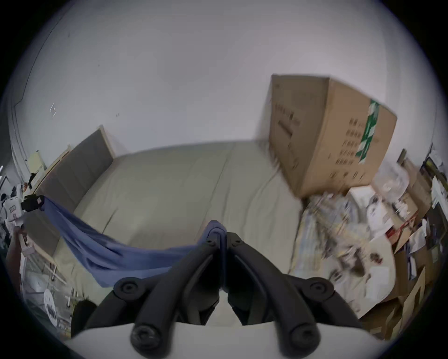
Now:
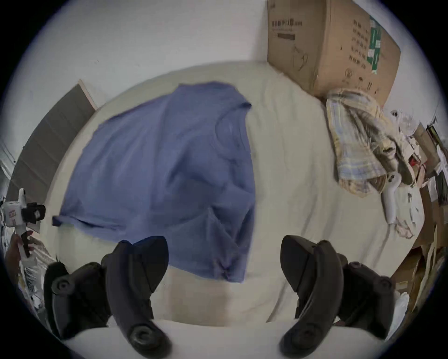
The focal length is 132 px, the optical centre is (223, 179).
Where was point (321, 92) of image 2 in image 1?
[306, 194]
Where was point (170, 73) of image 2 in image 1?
[183, 148]
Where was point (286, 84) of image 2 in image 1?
[277, 186]
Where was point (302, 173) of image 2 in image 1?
hidden
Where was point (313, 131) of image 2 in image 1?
[280, 248]
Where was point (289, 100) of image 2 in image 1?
[272, 214]
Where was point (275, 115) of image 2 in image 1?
[256, 234]
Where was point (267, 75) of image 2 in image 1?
[263, 172]
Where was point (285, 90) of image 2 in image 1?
[273, 197]
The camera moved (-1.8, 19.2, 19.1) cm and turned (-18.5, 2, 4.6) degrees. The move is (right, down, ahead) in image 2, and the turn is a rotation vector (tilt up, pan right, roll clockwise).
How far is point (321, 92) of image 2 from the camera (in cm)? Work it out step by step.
Match in image 1: (306, 194)
Lens distortion: too large to triangulate
Estimated depth ≈ 32.6 cm
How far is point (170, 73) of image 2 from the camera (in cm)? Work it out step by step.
Match in image 1: (183, 148)
Lens distortion: too large to triangulate
Estimated depth ≈ 63.5 cm
